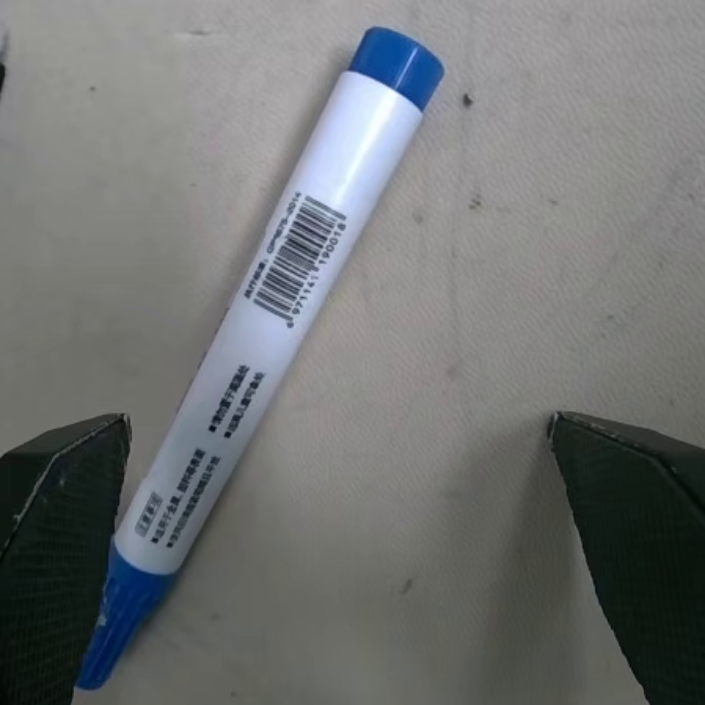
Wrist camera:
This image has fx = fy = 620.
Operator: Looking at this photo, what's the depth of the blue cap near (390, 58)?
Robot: 9 cm
